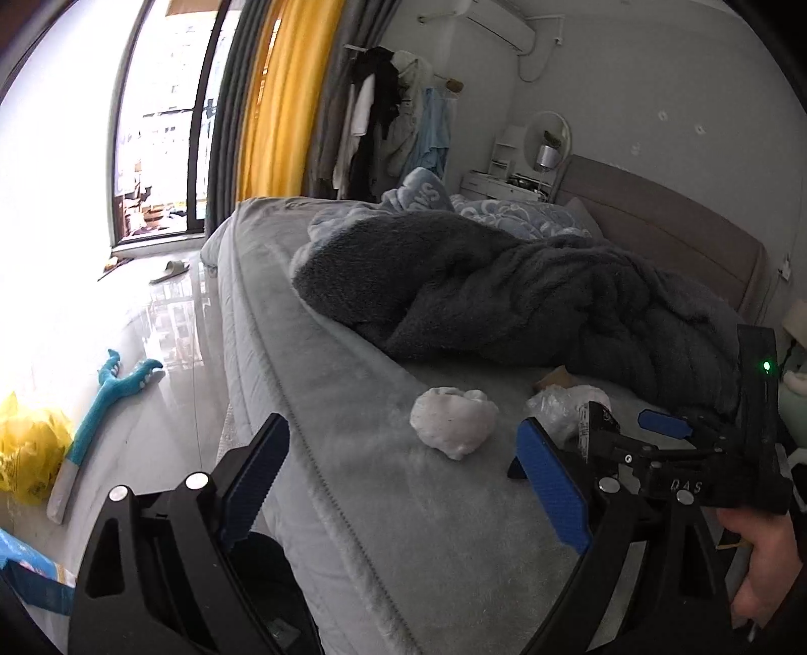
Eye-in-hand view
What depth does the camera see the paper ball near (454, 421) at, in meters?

I'd say 0.222 meters.

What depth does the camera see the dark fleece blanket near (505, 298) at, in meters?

I'd say 0.342 meters.

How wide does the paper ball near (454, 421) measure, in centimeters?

The paper ball near (454, 421): about 6.1 centimeters.

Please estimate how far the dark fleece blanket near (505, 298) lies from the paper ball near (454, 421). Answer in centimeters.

Around 17.9 centimeters.

